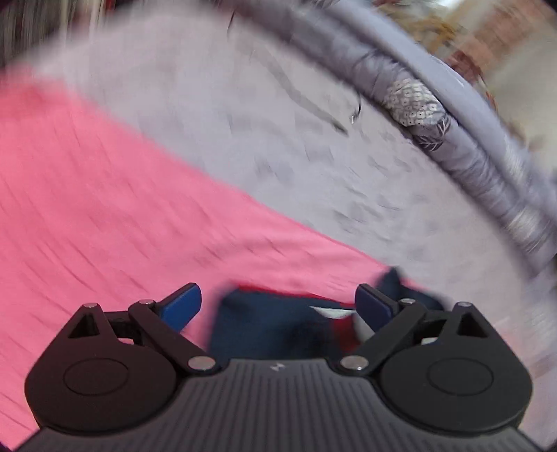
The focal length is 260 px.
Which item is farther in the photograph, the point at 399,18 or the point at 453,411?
the point at 399,18

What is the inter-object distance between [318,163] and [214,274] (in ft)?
0.77

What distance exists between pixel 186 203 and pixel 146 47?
35.0 centimetres

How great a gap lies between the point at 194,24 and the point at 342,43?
1.168 feet

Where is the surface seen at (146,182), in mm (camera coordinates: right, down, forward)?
(-133, -44, 232)

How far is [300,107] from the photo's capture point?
0.43 meters

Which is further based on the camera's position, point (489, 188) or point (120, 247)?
point (489, 188)

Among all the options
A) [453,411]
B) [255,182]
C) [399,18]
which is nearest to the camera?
[453,411]

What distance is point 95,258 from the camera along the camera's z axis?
17.6cm

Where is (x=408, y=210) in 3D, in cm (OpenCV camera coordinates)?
(23.7, -2.8, 43.8)

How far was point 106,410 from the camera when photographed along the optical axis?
1.39 inches

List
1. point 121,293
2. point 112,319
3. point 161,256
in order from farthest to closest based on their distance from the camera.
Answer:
point 161,256
point 121,293
point 112,319

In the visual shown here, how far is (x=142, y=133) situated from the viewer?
26.1 cm

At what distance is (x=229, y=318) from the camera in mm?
187

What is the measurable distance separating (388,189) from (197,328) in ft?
1.28

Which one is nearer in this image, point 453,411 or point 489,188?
point 453,411

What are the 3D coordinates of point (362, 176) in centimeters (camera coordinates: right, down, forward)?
(13.7, -8.2, 41.4)

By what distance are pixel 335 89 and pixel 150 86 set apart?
1.359 feet

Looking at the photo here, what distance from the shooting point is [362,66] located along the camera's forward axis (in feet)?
1.74

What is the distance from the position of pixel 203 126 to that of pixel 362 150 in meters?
0.29

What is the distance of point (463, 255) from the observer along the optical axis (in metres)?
0.49

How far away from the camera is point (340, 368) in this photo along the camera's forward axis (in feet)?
0.19

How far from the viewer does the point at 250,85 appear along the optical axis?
1.318ft
